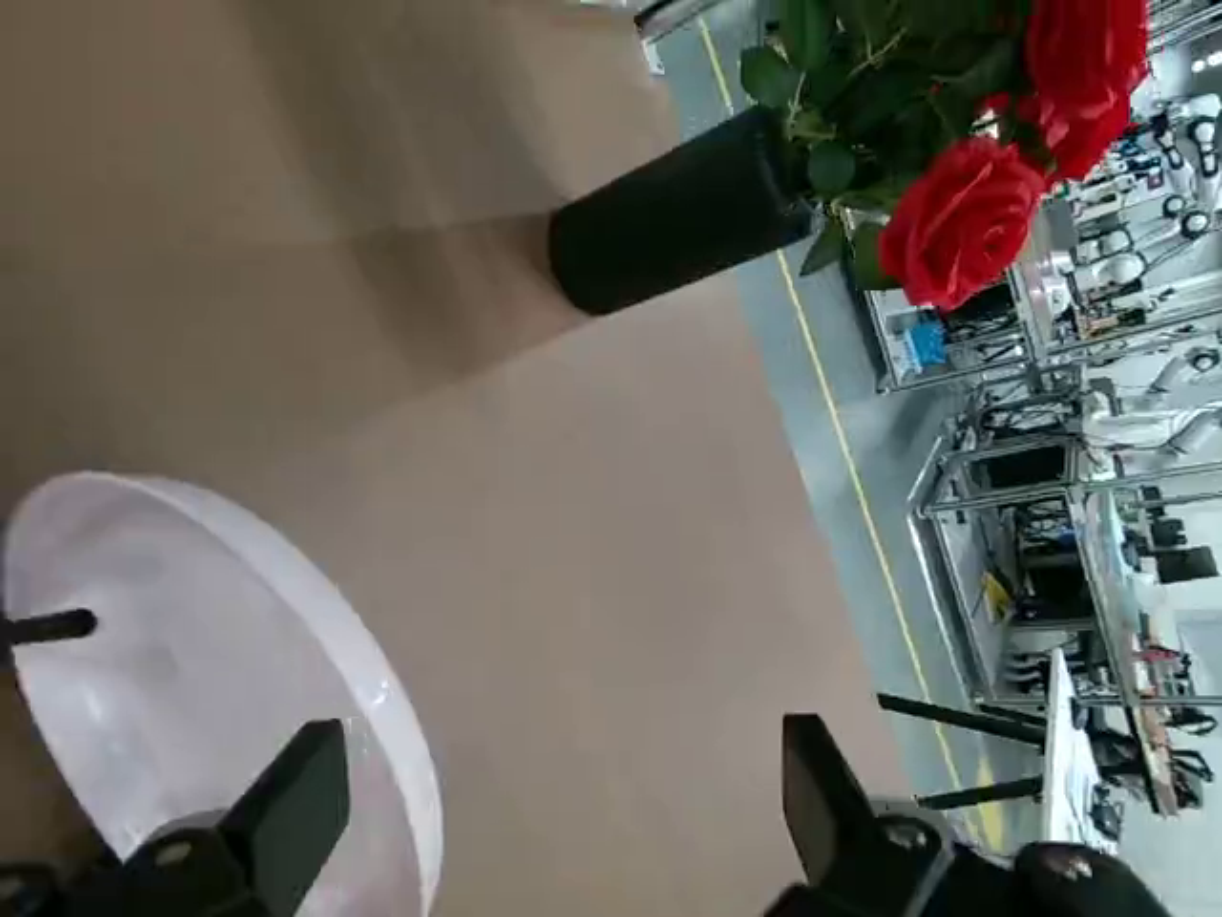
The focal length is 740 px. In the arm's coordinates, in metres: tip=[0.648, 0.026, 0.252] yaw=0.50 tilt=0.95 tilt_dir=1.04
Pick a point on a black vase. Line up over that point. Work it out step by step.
Black vase: at (678, 213)
Spot straight below the gripper: (273, 715)
Gap right in the image: about 0.243 m
Gap up in the image: about 0.326 m
Image right, in the arm's axes = (cos(yaw), sin(yaw)) = (cos(0.50), sin(0.50)) = (0.878, 0.479)
Image up, in the arm's axes = (-sin(yaw), cos(yaw)) = (-0.479, 0.878)
Move = gap right * image right + gap up * image up = 0.243 * (0.878, 0.479) + 0.326 * (-0.479, 0.878) = (0.057, 0.403) m
Goal = tip + move = (0.648, 0.026) + (0.057, 0.403) = (0.705, 0.429) m
Distance to move = sqrt(0.057^2 + 0.403^2) = 0.407 m
Already lined up (within 0.02 m)? 0.407 >= 0.02, so no
